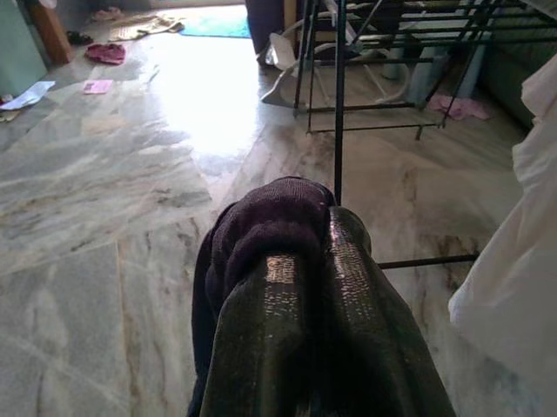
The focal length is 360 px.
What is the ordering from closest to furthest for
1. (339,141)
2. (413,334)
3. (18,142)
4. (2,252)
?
(413,334), (339,141), (2,252), (18,142)

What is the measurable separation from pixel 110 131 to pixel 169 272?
73.2 centimetres

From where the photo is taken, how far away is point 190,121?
55.97 inches

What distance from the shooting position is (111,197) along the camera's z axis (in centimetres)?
113.3

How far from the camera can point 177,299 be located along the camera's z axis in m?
0.894

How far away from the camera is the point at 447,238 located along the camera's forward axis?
1.029 meters

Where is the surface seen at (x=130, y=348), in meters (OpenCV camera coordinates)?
(-0.351, 0.318, 0.811)

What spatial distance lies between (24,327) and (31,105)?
1065mm

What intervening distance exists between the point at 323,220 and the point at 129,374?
857mm

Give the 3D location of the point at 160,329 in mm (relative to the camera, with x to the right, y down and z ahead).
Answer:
(-292, 284, 842)

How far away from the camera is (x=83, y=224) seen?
3.462 feet

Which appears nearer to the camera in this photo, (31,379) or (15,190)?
(31,379)

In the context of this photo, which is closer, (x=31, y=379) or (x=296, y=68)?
(x=31, y=379)

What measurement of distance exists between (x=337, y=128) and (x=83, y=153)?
993mm

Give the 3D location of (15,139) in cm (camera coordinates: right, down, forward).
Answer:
(-101.4, -26.7, 133.7)

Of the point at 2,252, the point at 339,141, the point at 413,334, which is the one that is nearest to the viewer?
the point at 413,334

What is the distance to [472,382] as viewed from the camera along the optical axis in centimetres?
77.0

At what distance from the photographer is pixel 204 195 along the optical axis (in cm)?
114.0

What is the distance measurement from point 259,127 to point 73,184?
686 mm

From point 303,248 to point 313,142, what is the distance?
1291mm

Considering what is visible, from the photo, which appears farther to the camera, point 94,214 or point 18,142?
point 18,142

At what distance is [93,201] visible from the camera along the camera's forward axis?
3.674 feet

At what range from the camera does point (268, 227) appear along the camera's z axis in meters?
0.072
